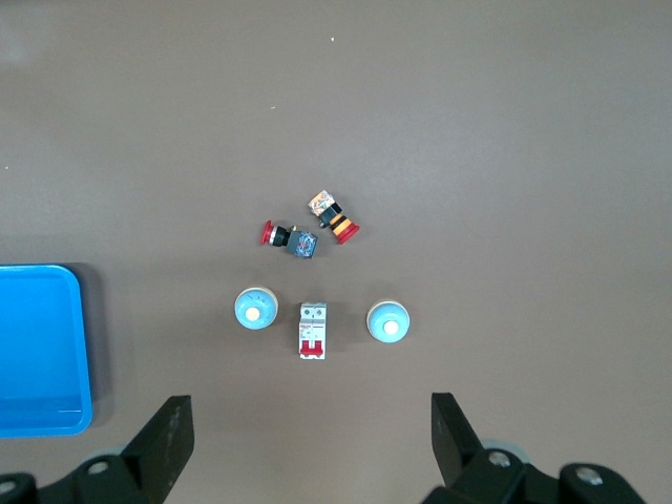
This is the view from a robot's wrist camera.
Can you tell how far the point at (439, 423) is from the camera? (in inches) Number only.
5.4
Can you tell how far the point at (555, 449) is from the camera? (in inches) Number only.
25.4
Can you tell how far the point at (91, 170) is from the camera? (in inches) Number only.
23.4
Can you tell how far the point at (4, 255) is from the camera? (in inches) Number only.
24.0
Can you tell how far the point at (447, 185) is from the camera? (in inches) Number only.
23.5
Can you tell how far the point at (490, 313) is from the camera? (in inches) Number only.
24.4
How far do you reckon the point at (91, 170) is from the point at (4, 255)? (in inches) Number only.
7.5
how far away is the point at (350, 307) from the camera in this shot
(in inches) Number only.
24.4
